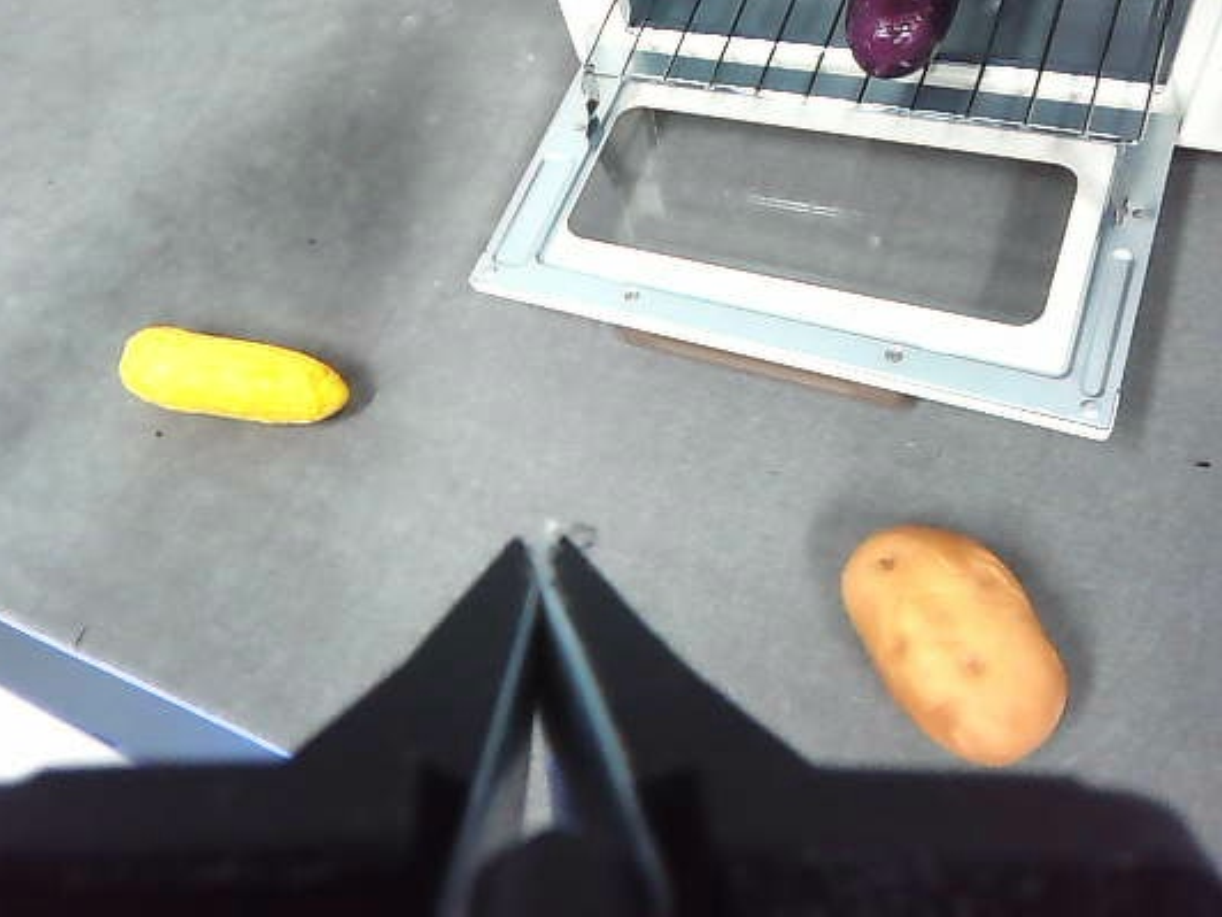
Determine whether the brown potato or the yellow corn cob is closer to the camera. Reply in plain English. Pretty sure it's the brown potato.
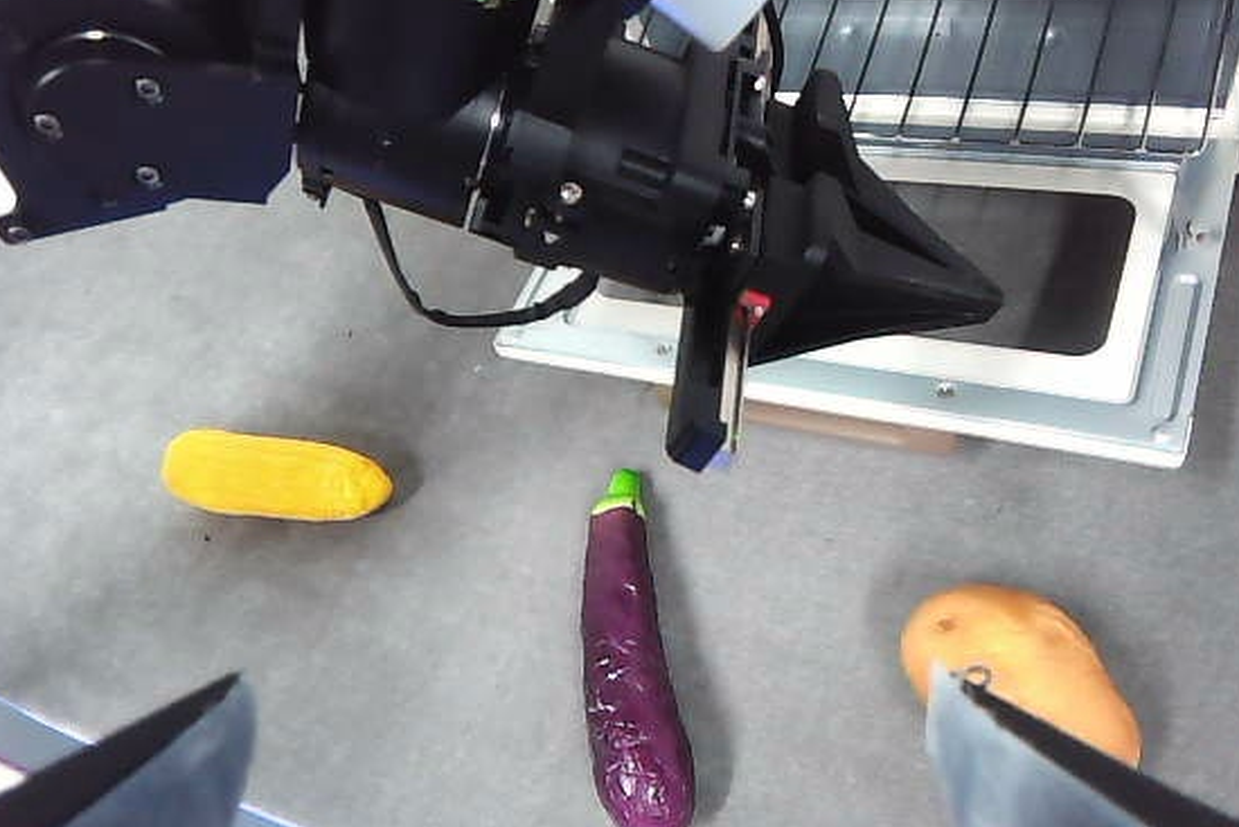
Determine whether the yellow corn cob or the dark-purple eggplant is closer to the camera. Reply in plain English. Pretty sure it's the dark-purple eggplant.
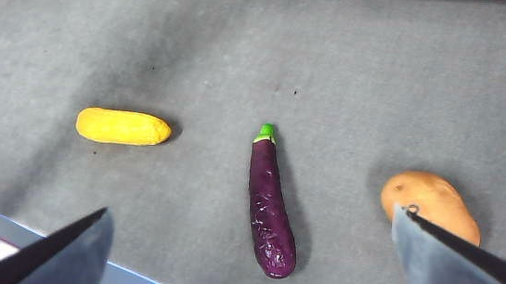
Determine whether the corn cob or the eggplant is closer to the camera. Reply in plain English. Pretty sure it's the eggplant.
